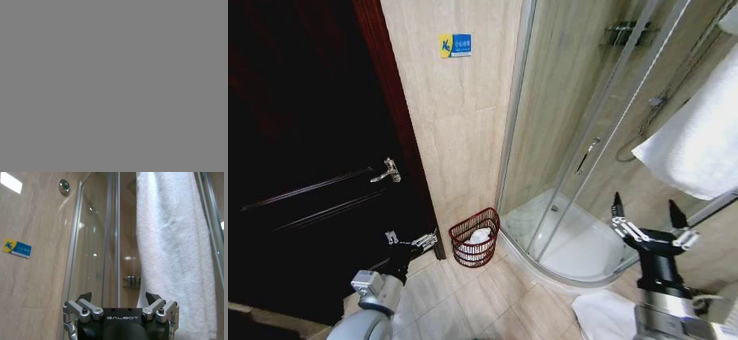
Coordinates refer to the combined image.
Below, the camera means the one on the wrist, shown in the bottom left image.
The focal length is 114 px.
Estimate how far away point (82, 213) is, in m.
0.964
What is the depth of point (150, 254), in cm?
44.3
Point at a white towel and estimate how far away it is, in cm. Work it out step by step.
Pixel: (171, 249)
Opposite edges: (140, 260), (210, 251)
Size in the image = sqrt((210 - 140)**2 + (260 - 251)**2) = 71 px
True size ~ 25.0 cm
Distance from the camera = focal length * true size / size in the image = 114 * 25.0 / 71 = 40.1 cm
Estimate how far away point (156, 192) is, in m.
0.511
